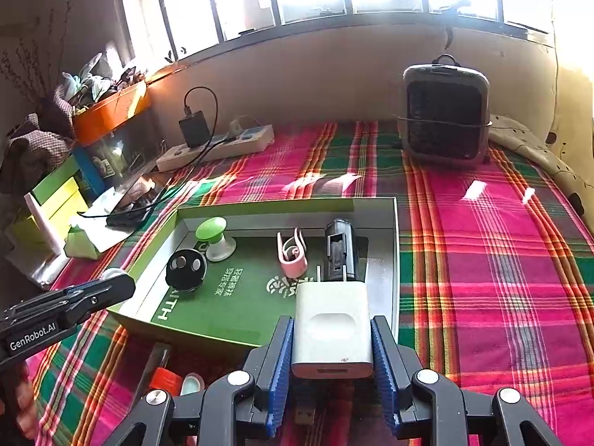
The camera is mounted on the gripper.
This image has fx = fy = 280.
A grasp on the white charger requires a jaw opening of about 0.031 m.
The distance between the camera and the green box comes out to 0.247 m.
The green box at column 376, row 209 and the white charger at column 332, row 327 sit about 0.157 m from each other.
